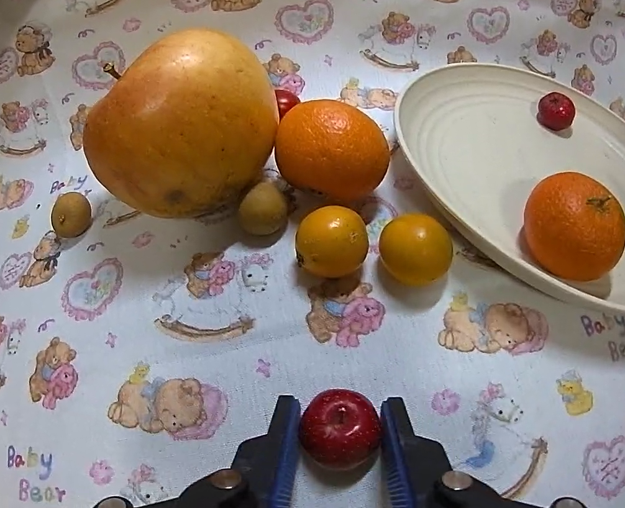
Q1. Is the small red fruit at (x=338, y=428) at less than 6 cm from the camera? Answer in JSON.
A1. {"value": false}

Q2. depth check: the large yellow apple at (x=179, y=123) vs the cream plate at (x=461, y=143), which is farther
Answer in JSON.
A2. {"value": "cream plate"}

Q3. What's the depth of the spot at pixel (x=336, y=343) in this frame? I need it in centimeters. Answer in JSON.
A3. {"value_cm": 13.9}

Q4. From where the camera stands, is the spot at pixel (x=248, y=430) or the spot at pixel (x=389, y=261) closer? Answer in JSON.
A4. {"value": "spot at pixel (x=248, y=430)"}

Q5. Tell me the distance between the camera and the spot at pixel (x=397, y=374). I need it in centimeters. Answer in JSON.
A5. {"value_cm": 13.1}

